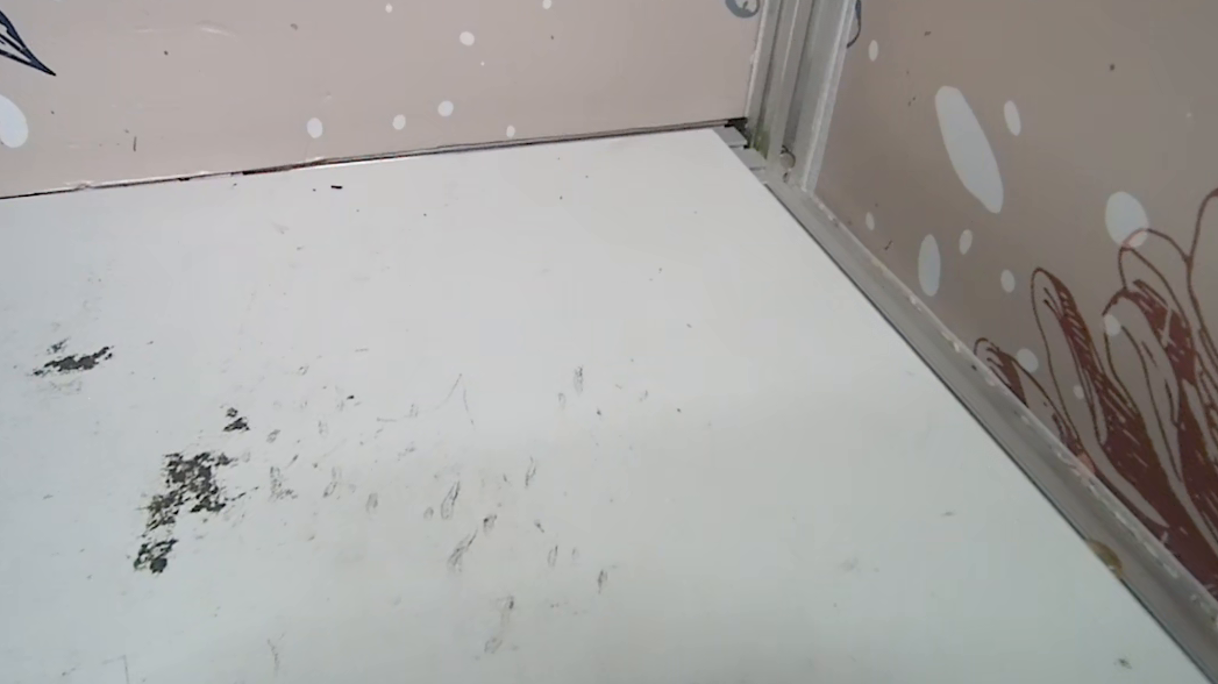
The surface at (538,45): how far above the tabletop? Around 4cm
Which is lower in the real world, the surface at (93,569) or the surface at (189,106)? The surface at (93,569)
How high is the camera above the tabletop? Around 20cm
